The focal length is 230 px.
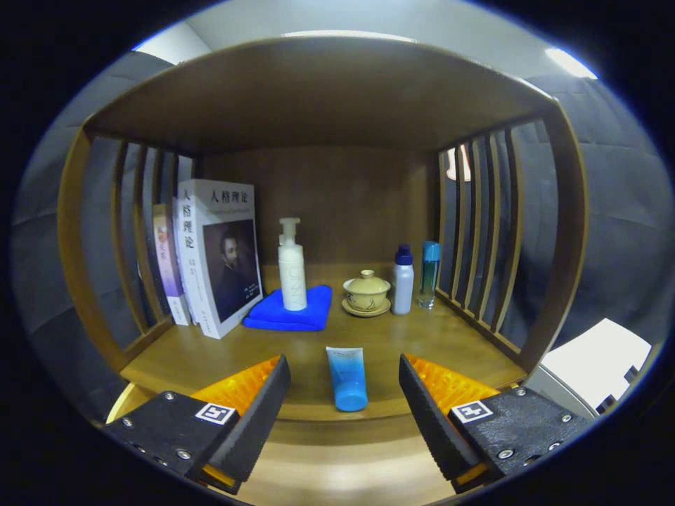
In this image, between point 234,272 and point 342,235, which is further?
point 342,235

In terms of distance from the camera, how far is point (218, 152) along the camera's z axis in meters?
0.40

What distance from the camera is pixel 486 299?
0.30 m

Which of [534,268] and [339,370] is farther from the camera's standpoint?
[534,268]

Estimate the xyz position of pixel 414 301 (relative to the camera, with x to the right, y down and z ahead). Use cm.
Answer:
(15.8, 11.3, 44.5)

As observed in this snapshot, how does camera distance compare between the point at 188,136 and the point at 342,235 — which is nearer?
the point at 188,136

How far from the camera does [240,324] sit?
1.146ft

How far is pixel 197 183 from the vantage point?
0.26m

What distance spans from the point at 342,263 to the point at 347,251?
34 mm

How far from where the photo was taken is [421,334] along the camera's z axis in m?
0.32

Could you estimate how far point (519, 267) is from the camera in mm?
850

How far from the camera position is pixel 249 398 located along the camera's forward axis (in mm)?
84

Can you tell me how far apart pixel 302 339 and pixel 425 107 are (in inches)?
16.15

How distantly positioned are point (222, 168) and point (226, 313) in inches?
13.66

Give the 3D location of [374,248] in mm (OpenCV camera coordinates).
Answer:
(79, -12, 492)

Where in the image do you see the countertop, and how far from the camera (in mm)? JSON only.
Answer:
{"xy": [448, 337], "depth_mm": 297}

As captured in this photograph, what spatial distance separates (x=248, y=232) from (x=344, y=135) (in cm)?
26.9

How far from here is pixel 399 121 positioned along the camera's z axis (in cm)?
29.1
